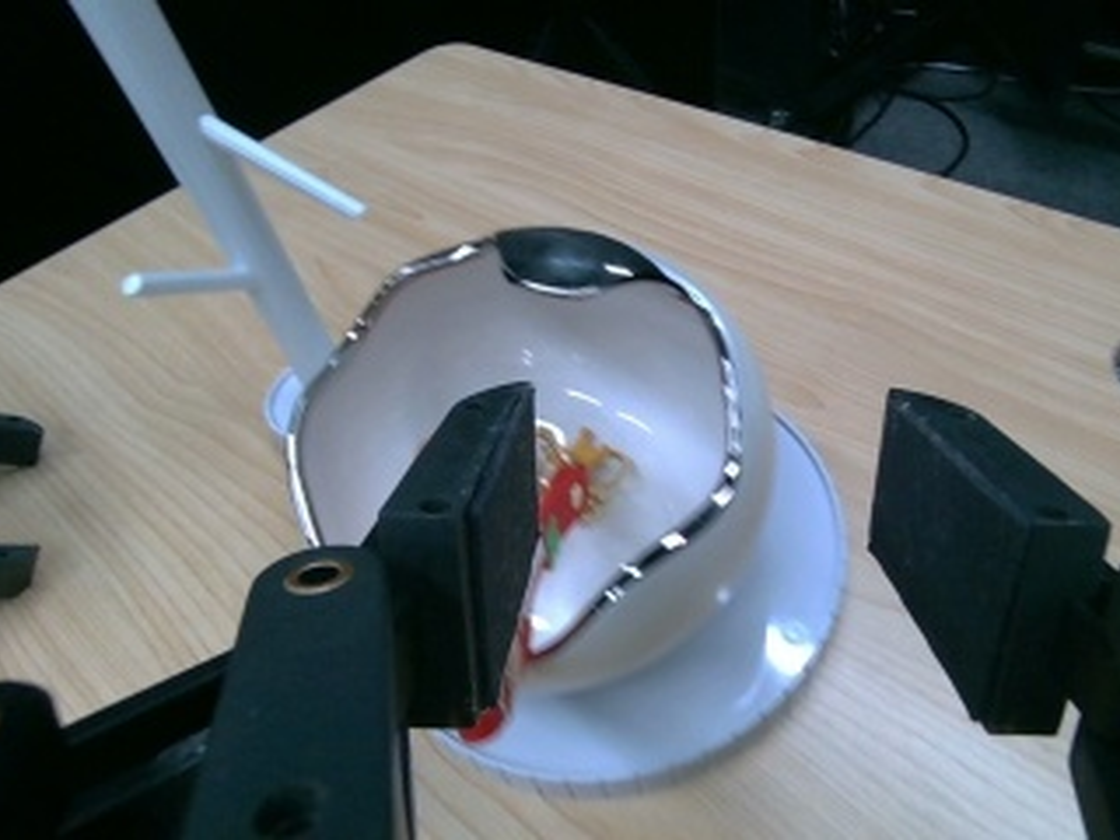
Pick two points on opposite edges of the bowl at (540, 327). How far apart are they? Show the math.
Physical size ≈ 13.7 cm
Opposite edges: (362, 318), (744, 572)
Size in pixels = √((744 − 362)² + (572 − 318)²) = 459 px
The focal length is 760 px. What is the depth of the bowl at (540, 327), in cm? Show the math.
Depth = focal length × physical size / size in pixels = 760 × 13.7 / 459 = 22.7 cm
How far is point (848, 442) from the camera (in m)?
0.301
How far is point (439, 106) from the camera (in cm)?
52.1
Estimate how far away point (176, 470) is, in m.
0.326
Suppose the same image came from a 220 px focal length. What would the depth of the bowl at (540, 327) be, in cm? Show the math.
Depth = focal length × physical size / size in pixels = 220 × 13.7 / 459 = 6.6 cm
